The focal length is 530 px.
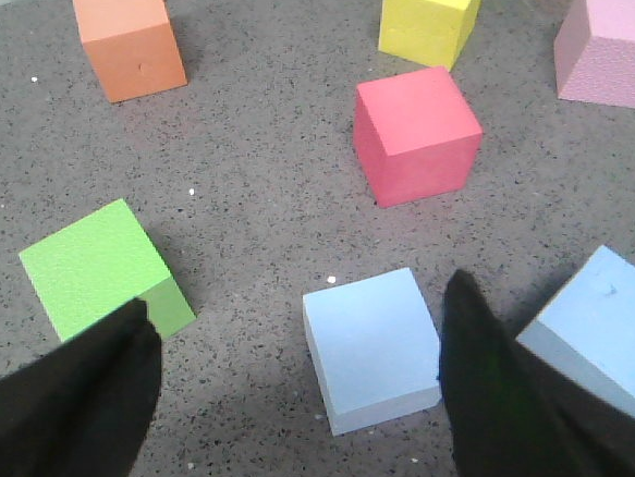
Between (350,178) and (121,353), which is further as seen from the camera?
(350,178)

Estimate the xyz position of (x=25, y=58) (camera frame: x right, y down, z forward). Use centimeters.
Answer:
(-24.2, -14.9, 43.9)

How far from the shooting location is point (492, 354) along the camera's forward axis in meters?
0.09

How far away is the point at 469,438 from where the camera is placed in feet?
0.33

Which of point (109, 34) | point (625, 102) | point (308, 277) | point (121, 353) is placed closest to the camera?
point (121, 353)

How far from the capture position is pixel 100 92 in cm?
41.9

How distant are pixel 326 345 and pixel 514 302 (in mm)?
137

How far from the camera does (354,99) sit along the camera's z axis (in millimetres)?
411

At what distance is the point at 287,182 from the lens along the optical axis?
0.37 m

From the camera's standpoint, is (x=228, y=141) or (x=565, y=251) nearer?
(x=565, y=251)

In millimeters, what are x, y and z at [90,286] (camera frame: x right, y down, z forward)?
(-114, 24, 269)

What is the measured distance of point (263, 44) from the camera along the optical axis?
0.44 m

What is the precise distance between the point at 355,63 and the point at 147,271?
0.25 meters

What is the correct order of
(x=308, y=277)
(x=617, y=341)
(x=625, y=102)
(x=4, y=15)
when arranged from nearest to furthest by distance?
(x=617, y=341)
(x=308, y=277)
(x=625, y=102)
(x=4, y=15)

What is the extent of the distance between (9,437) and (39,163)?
0.37 metres

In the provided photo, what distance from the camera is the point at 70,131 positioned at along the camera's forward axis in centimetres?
39.9

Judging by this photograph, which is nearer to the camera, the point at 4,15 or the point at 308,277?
the point at 308,277

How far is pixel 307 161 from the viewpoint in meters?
0.38

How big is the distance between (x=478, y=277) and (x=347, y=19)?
25.6 cm

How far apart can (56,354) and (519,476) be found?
73 millimetres

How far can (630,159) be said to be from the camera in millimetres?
380

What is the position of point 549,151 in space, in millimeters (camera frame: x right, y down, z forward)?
(165, -62, 384)

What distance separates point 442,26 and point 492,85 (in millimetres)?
63
